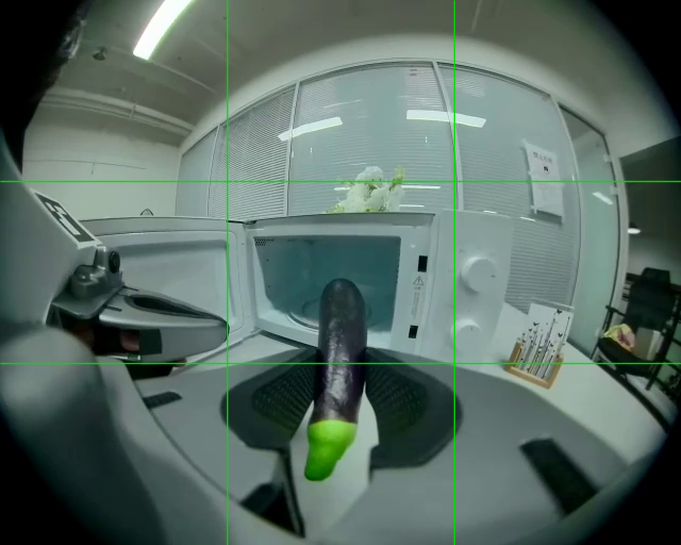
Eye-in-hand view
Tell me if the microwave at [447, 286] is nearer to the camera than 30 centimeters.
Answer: Yes
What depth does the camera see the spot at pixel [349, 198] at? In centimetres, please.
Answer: 30.7
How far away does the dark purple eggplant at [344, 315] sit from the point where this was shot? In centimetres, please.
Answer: 12.3
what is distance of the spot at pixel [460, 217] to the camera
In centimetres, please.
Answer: 15.6
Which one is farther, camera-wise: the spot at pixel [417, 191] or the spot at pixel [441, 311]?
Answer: spot at pixel [417, 191]
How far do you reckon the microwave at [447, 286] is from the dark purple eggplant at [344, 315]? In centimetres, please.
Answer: 13.6
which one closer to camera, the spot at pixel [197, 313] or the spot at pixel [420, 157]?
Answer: spot at pixel [197, 313]
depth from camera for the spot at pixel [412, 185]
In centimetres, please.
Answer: 78.4
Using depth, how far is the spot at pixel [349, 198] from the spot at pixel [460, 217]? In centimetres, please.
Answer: 21.1
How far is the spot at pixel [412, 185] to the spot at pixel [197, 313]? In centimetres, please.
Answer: 99.0
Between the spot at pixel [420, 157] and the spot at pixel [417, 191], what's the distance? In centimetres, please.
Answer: 20.8
